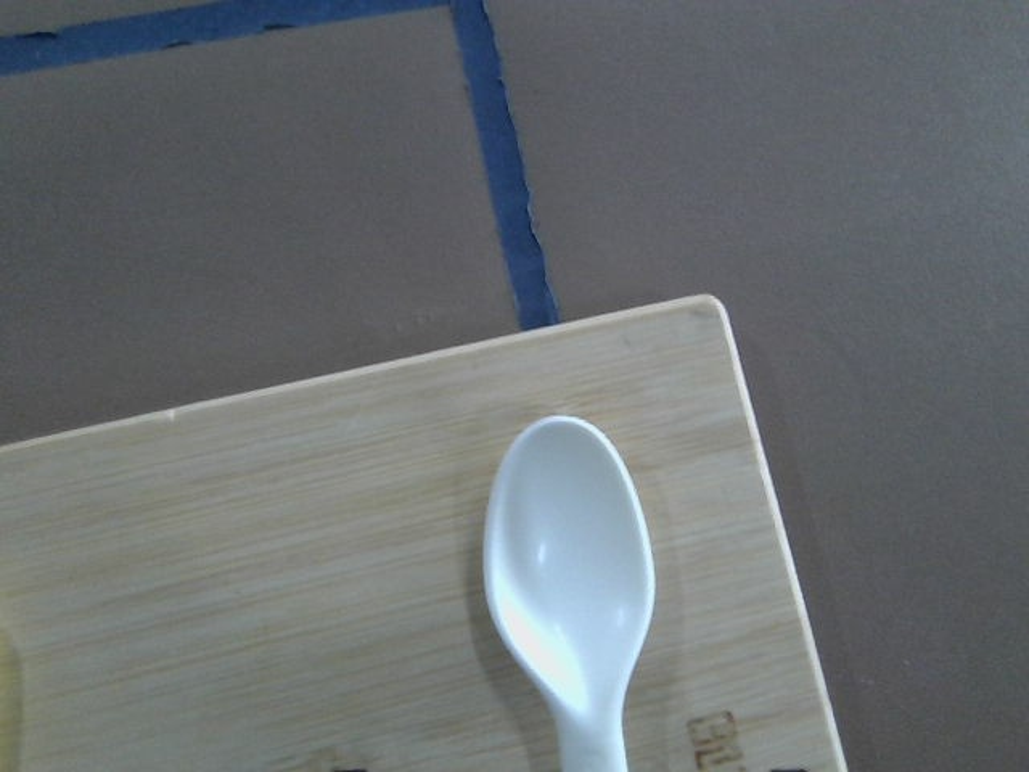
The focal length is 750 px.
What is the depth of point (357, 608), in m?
0.16
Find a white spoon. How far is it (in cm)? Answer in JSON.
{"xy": [566, 546], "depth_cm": 15.7}
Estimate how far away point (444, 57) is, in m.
0.19
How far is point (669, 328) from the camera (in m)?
0.18
